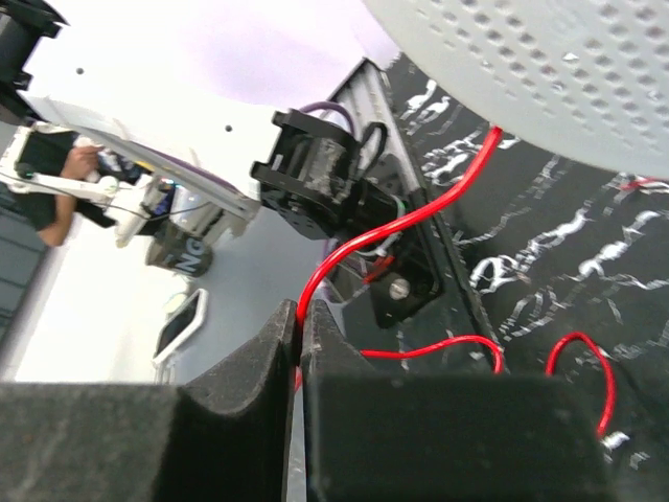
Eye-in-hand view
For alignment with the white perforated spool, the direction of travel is right.
